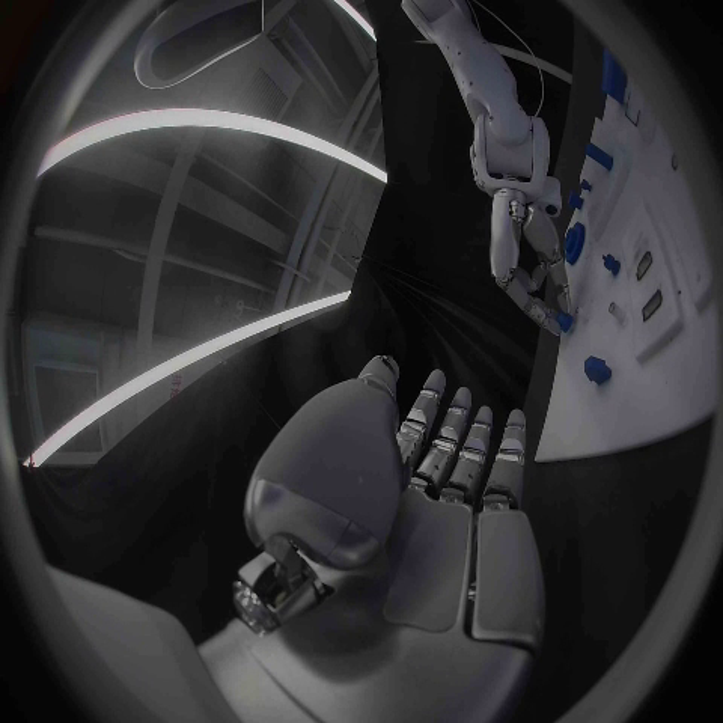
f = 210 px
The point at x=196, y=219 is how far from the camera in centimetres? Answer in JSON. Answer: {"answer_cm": 138}
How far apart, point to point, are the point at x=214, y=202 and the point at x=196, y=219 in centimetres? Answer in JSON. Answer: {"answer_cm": 22}
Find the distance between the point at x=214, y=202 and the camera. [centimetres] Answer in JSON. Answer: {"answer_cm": 146}
